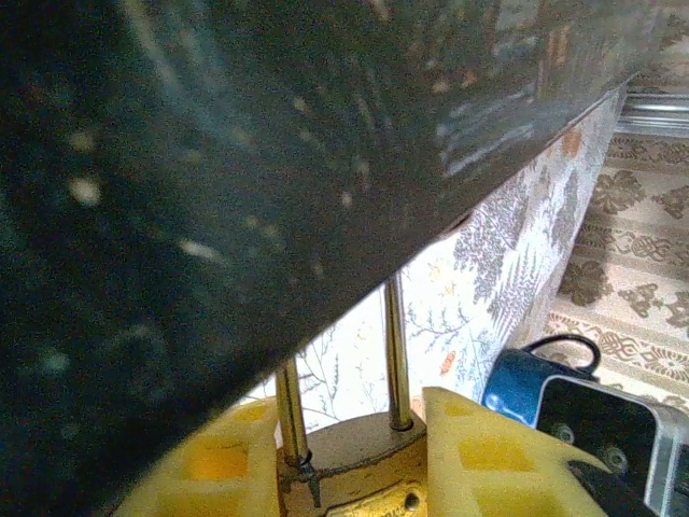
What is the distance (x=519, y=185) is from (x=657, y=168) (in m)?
0.409

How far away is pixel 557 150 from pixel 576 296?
0.304 meters

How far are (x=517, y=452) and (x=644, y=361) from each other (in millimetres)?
599

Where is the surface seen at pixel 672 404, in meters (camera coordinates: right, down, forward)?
(0.401, 0.180, 0.513)

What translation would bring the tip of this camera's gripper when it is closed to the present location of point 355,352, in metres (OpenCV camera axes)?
(0.002, 0.010, 0.107)

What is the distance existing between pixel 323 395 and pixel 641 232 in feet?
1.899

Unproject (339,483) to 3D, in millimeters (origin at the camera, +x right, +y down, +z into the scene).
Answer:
(-1, 39, 73)

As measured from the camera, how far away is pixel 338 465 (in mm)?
74

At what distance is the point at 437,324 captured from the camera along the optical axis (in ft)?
0.891

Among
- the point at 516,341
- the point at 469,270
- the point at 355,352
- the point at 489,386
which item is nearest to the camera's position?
the point at 355,352

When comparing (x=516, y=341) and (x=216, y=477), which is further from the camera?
(x=516, y=341)

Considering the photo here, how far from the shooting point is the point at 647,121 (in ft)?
1.939

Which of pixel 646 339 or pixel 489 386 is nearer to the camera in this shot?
pixel 489 386

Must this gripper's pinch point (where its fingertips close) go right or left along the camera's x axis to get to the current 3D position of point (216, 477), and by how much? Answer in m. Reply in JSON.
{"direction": "left", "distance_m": 0.024}

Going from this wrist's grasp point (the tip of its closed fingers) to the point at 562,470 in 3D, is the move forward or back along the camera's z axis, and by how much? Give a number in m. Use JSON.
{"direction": "back", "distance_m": 0.034}

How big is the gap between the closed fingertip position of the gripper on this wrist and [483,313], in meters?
0.270

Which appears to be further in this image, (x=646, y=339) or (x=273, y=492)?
(x=646, y=339)

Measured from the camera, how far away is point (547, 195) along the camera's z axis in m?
0.394

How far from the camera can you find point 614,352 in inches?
22.01

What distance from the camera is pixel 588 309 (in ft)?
1.931

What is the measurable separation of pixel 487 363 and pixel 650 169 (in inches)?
16.81

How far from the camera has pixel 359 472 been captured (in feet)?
0.243

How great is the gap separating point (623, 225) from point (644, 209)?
0.109 feet

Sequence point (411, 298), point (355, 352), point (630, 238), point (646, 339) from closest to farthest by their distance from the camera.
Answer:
1. point (355, 352)
2. point (411, 298)
3. point (646, 339)
4. point (630, 238)

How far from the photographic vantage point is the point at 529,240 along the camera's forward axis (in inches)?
15.21

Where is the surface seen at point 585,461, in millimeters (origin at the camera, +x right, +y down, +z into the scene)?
(36, 30, 62)

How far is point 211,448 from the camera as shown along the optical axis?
0.236 feet
